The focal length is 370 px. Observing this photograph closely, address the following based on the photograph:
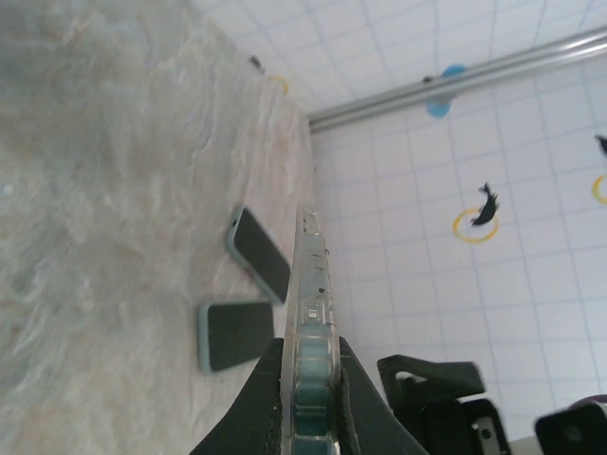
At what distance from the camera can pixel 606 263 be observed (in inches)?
24.84

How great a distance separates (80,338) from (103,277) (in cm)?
4.9

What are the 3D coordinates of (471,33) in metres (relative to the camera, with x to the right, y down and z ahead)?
(0.287, -0.331, 0.623)

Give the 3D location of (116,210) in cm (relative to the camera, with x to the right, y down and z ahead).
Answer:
(-15.6, -1.5, 31.0)

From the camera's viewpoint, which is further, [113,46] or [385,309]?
[385,309]

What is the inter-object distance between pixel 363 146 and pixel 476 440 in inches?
26.38

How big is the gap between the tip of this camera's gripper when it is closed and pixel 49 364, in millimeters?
230

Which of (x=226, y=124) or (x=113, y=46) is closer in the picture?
(x=113, y=46)

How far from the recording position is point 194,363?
36.6 centimetres

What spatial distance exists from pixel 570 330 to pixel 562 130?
1.181ft

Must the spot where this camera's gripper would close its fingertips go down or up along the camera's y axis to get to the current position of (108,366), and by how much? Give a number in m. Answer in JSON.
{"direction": "down", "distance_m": 0.072}

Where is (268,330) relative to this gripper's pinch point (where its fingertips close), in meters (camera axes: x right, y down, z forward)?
(-0.045, 0.100, 0.392)

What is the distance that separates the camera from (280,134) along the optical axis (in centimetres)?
65.3

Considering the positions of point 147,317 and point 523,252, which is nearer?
point 147,317

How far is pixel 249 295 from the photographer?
1.576 feet

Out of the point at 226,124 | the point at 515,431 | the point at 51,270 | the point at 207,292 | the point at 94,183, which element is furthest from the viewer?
the point at 515,431

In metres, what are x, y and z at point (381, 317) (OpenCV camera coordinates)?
(0.164, 0.182, 0.769)

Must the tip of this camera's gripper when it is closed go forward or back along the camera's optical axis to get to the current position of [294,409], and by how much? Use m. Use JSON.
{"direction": "back", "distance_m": 0.020}

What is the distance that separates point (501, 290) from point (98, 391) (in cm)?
66.8

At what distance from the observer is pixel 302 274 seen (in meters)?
0.107

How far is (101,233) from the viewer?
11.55 inches

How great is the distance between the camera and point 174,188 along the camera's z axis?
1.250 feet

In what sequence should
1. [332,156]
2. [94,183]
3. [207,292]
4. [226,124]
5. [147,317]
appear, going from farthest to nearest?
1. [332,156]
2. [226,124]
3. [207,292]
4. [147,317]
5. [94,183]

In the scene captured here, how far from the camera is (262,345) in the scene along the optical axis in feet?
1.532

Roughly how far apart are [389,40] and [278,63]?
192mm

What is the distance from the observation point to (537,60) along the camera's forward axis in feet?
2.236

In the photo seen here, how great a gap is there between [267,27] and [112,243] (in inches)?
16.55
